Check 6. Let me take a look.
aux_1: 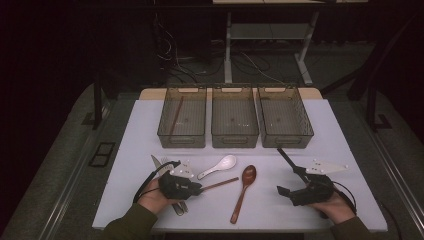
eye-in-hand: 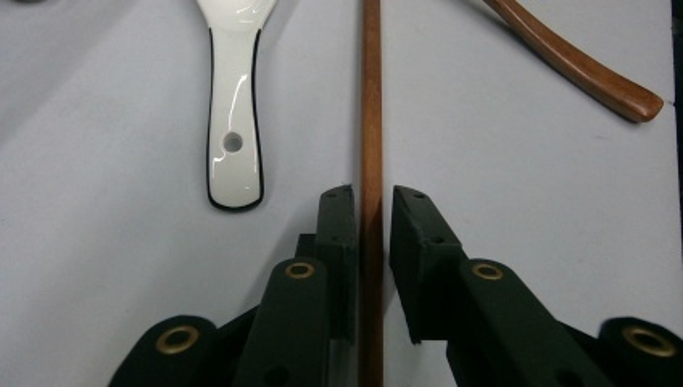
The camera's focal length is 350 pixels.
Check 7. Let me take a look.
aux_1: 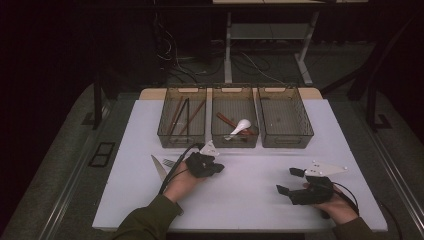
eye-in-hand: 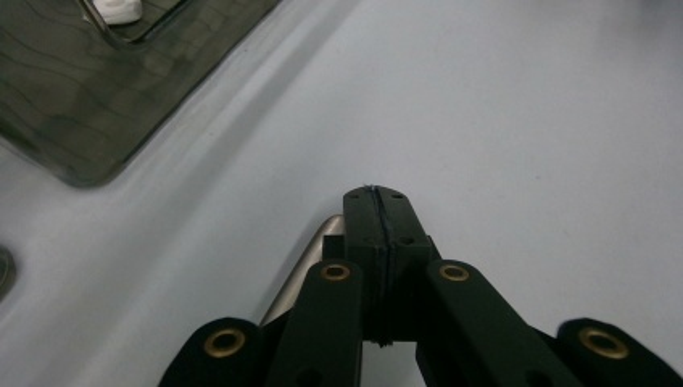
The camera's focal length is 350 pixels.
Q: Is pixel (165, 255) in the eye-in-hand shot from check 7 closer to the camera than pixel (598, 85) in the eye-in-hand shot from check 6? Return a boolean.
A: True
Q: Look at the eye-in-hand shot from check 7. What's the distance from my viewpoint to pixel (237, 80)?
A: 5.4 inches.
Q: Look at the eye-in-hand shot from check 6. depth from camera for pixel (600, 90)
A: 5.6 inches.
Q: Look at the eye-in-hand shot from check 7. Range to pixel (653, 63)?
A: 6.2 inches.
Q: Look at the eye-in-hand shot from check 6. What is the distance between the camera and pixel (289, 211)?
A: 4.5 inches.
